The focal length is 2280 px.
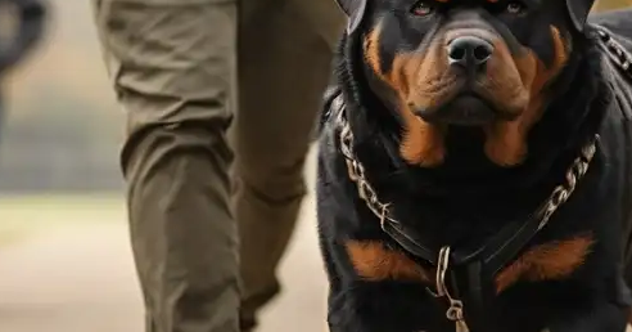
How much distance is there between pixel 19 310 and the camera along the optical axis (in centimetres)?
1388

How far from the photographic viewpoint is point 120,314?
13809 mm

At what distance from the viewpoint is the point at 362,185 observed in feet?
16.4

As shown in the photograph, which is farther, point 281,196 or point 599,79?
point 281,196

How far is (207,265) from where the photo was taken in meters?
5.75

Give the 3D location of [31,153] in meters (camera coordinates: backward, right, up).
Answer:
(-61.81, -7.68, 0.33)

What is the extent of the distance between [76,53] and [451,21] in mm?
60667

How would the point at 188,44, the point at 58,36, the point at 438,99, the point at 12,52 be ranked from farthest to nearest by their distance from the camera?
the point at 58,36 > the point at 12,52 > the point at 188,44 > the point at 438,99

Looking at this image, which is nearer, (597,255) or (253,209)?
(597,255)

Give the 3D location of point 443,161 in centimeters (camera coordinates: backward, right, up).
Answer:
(-491, 28, 1)

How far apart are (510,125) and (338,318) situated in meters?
0.59

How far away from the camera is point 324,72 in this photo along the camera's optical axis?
6253 mm

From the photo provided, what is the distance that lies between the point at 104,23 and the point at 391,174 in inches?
49.4

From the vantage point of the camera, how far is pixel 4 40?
13.3m

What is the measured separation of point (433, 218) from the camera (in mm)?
4953

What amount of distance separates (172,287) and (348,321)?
2.72 feet

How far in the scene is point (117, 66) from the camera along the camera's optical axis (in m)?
5.90

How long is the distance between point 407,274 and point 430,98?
1.71ft

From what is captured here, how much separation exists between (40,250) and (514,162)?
57.7 feet

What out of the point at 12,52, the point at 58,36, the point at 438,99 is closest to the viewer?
the point at 438,99

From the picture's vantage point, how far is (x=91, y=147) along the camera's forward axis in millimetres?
65933

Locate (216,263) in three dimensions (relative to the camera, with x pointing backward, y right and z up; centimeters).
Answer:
(-576, -25, -24)

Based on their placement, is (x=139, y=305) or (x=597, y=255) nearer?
(x=597, y=255)
